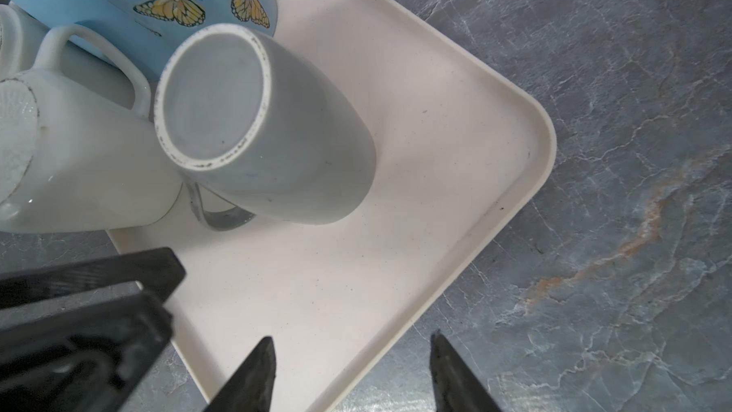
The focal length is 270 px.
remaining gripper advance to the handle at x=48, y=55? ~12 cm
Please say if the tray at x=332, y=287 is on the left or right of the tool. left
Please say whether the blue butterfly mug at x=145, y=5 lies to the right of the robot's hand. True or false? false
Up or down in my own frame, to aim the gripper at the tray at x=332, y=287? down
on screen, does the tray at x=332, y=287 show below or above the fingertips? above
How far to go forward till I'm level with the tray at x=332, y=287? ~7 cm
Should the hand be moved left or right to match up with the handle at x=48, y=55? left
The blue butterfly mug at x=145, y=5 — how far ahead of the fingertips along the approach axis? ~12 cm
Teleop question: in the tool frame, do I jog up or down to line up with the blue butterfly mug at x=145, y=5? up
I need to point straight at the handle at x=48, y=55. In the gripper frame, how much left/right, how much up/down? left: 19 cm, then up: 9 cm
